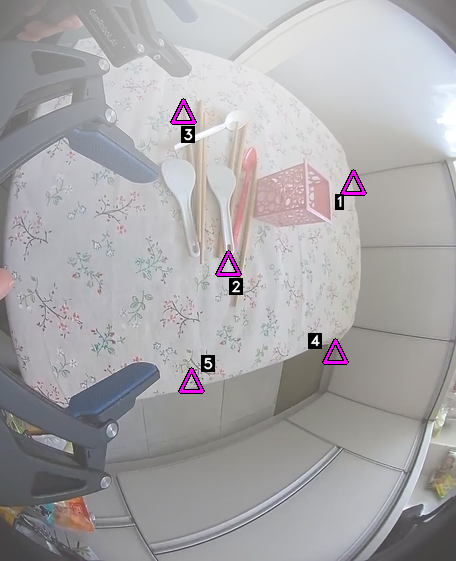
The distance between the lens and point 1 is 94.0cm.
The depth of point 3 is 25.7cm.
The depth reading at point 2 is 31.0cm.
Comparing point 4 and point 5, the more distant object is point 4.
